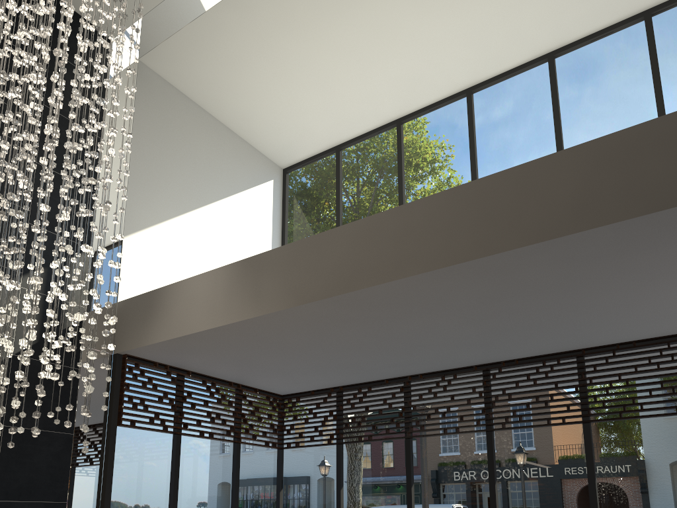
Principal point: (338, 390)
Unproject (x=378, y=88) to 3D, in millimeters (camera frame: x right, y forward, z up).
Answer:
(439, 6254, 3312)

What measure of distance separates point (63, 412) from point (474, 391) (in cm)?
369

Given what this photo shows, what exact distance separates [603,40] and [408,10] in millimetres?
1927

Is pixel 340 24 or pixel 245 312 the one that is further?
pixel 340 24

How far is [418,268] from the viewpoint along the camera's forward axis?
3479 mm

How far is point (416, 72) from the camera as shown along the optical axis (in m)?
6.02

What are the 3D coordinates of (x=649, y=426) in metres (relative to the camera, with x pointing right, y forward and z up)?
(2.56, 4.69, -0.30)

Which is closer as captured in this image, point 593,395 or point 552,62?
point 593,395

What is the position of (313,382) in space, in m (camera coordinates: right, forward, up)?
(-0.28, 6.28, 0.09)

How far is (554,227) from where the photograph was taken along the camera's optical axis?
3.04 metres

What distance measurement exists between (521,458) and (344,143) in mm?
4474

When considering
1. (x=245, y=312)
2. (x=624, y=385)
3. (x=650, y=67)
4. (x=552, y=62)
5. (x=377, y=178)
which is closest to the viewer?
(x=245, y=312)

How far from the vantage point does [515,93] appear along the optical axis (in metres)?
5.93

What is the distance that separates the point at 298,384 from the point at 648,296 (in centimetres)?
363

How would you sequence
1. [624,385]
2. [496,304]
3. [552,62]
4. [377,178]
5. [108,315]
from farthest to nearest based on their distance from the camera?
[377,178], [552,62], [624,385], [496,304], [108,315]

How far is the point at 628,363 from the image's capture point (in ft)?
16.0

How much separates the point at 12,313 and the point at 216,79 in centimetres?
407

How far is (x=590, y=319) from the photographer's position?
4.27m

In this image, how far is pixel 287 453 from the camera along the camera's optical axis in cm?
680

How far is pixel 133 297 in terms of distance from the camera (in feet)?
16.9

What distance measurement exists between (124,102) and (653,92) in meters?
4.98

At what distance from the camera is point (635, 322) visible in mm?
4346

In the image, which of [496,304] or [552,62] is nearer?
[496,304]
